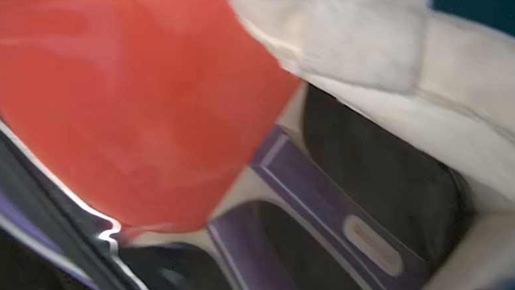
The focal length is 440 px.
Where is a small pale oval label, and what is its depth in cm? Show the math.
Pixel: (374, 246)
Edges: (344, 220), (401, 271)
Size in pixels = sqrt((401 - 344)**2 + (271 - 220)**2) = 76 px
Physical size ~ 3.5 cm
Depth = focal length * physical size / size in pixels = 440 * 3.5 / 76 = 20.3 cm
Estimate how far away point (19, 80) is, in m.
0.20
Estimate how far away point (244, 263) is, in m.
0.20
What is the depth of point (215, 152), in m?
0.21
